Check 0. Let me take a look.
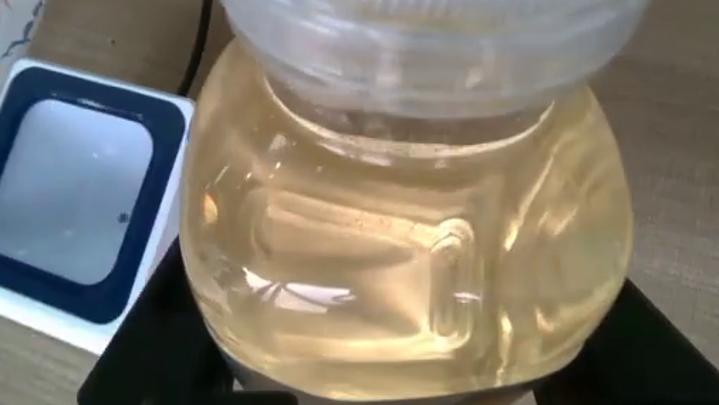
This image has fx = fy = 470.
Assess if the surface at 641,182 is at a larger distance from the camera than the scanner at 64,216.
yes

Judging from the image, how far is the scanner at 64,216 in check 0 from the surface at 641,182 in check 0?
10.2 inches

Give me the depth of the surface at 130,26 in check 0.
11.0 inches

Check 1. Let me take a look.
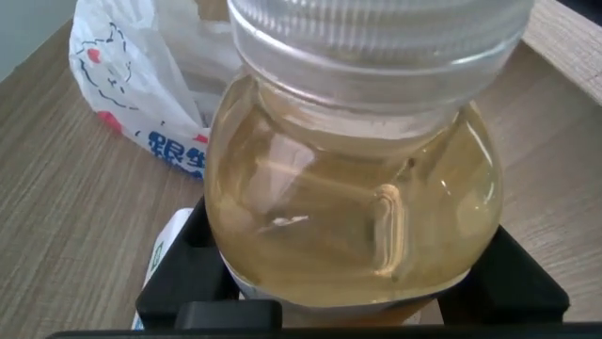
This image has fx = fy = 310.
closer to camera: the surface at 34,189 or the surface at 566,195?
the surface at 34,189

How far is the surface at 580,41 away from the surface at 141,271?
12.3 inches

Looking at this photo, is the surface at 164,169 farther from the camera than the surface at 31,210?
yes

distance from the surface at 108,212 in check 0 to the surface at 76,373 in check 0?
3.8 inches

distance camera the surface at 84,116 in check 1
10.5 inches

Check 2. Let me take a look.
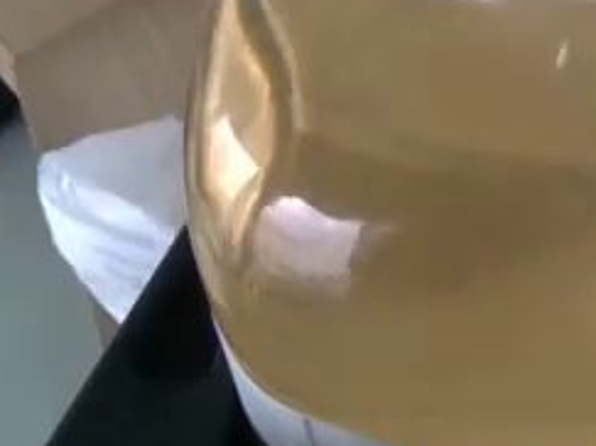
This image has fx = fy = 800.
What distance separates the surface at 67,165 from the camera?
19.4 inches

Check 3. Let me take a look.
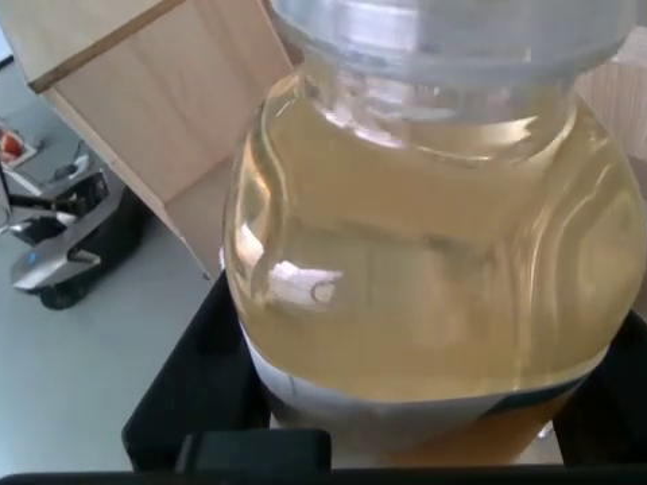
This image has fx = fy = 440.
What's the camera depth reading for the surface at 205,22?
26.8 inches

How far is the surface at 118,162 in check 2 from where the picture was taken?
20.4 inches

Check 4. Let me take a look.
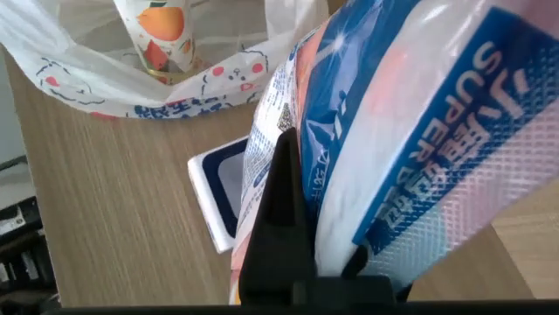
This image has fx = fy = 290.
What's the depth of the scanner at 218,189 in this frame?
10.3 inches

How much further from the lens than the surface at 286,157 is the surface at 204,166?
6.9 inches

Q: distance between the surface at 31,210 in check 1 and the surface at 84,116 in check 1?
3.9 inches

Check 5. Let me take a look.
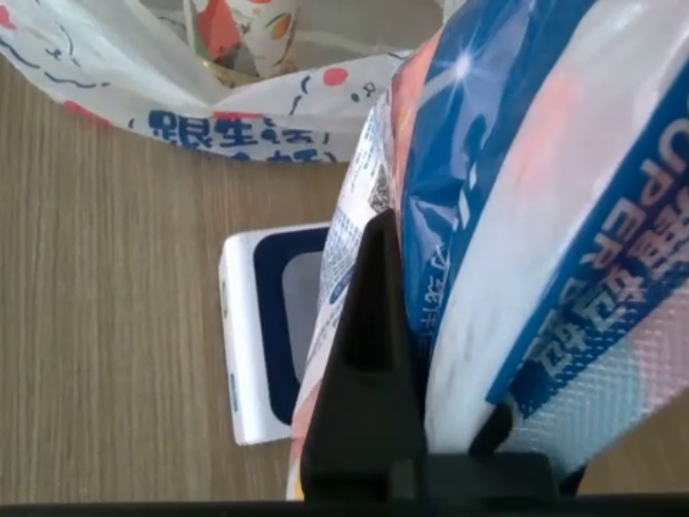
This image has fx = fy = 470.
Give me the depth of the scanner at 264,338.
7.9 inches

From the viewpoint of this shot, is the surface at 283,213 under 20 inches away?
yes

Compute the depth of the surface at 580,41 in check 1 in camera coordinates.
6.9 inches

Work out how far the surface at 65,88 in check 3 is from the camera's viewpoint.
25.0 inches

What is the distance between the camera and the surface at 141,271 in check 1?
8.5 inches

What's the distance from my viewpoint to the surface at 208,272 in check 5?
10.4 inches

